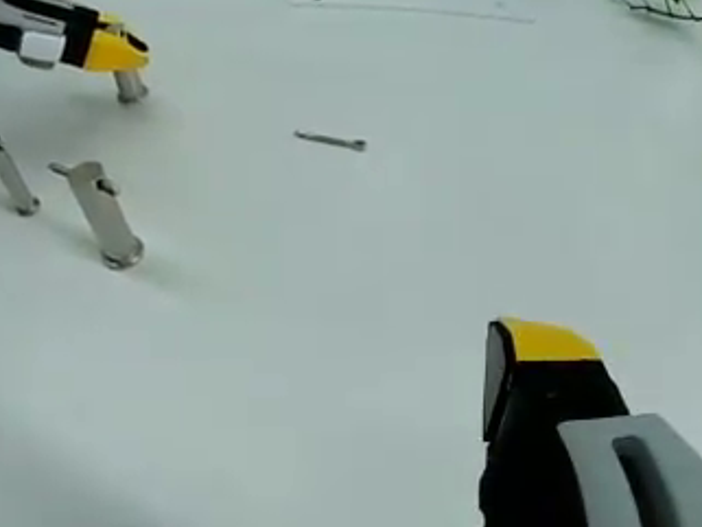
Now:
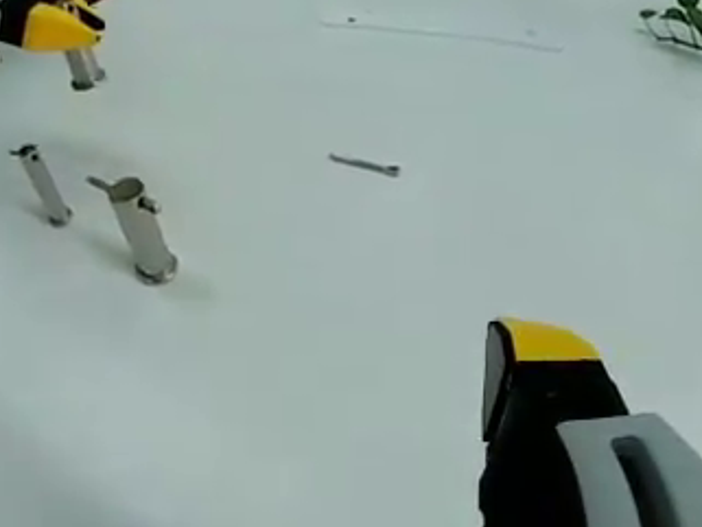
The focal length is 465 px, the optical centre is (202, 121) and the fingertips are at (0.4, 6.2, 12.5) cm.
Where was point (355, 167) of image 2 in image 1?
[320, 143]
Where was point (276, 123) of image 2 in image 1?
[244, 104]
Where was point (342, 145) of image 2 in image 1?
[309, 123]
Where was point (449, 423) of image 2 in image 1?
[435, 410]
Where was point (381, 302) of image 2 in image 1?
[355, 282]
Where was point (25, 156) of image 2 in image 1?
out of view
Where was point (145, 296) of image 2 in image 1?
[117, 283]
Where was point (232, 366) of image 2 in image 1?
[205, 350]
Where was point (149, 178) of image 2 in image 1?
[111, 161]
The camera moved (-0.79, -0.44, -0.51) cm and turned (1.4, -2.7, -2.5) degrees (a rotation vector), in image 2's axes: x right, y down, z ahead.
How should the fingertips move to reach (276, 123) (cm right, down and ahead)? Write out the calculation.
In image 1: (244, 104)
Lens distortion: small
With the camera's turn undone = (244, 104) rotated by (-1.4, 2.7, 2.5) degrees = (267, 118)
Disparity in x = 267 - 276 = -9 px, too small to triangulate
Estimated depth ≈ 37.6 cm
Right of the camera = (x - centre x) × depth / focal length = (276 - 202) × 37.6 / 465 = 6.0 cm
Down from the camera = (y - centre y) × depth / focal length = (123 - 121) × 37.6 / 465 = 0.2 cm
From the fingertips = (right, down, depth) - fingertips = (6.0, 0.2, 37.6) - (0.4, 6.2, 12.5) = (5.6, -6.0, 25.1) cm
Between the fingers? no
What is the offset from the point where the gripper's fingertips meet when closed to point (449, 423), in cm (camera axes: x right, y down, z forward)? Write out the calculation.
In image 1: (435, 410)
Lens distortion: too large to triangulate
Estimated depth ≈ 14.9 cm
Right of the camera ≈ 10.7 cm
Down from the camera ≈ 13.1 cm
From the fingertips = (right, down, depth) - fingertips = (10.7, 13.1, 14.9) - (0.4, 6.2, 12.5) = (10.3, 6.9, 2.4) cm
Between the fingers? no
